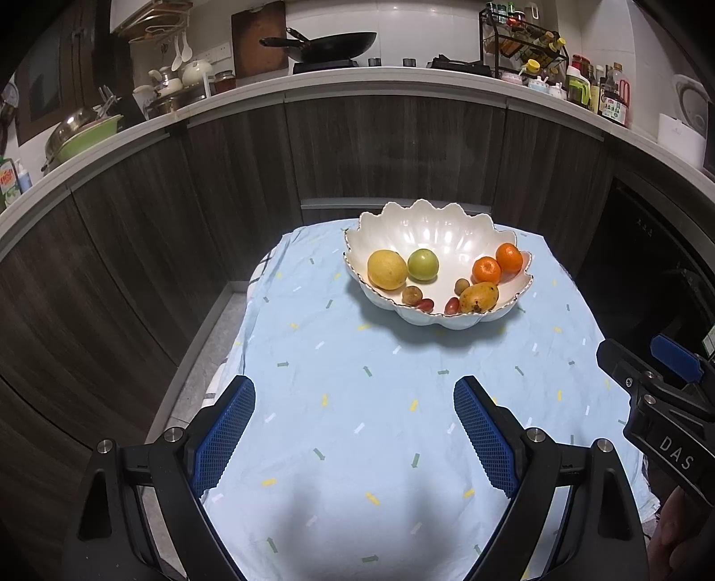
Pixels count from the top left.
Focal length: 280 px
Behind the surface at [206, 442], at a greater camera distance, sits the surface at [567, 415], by 17 centimetres.
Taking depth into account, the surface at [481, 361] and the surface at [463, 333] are 5 centimetres apart.
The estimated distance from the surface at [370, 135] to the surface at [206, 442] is 75 centimetres.
